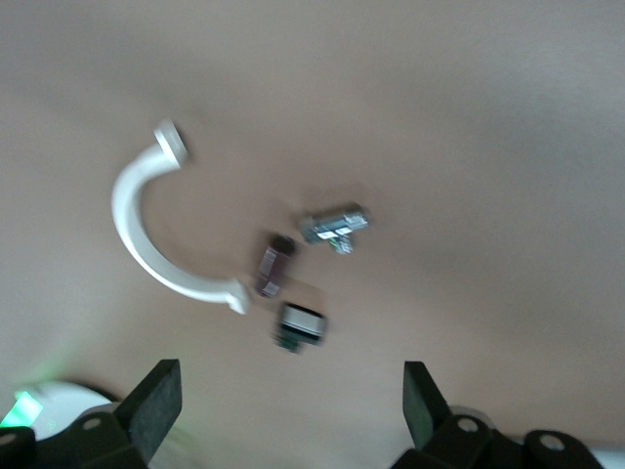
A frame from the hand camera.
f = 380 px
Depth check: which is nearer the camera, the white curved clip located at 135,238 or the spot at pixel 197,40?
The spot at pixel 197,40, I think.
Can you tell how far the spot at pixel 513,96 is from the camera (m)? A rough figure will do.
About 0.28 m from the camera.
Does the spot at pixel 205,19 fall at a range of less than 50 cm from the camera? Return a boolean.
true
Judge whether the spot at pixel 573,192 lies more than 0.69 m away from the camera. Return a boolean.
false
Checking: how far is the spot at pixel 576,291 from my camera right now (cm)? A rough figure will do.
38 cm.
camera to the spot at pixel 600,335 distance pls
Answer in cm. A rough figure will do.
It's 41 cm away.
